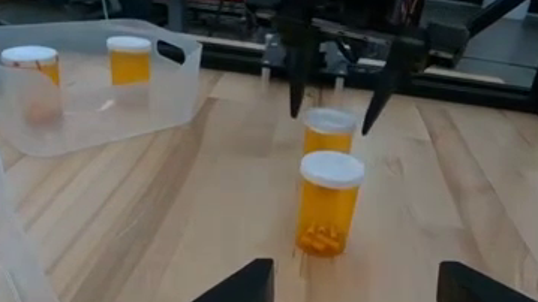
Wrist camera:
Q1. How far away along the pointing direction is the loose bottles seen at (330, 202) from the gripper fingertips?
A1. 8.6 in

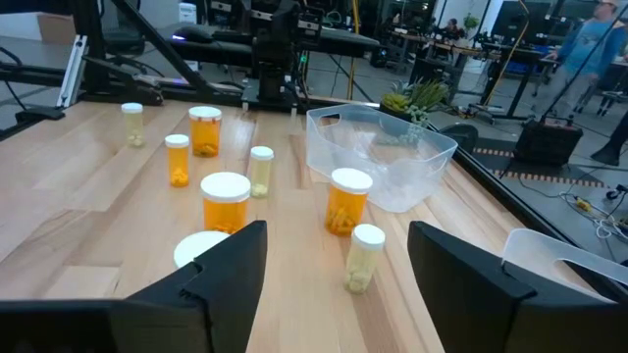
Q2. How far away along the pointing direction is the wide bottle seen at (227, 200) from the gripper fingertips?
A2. 6.6 in

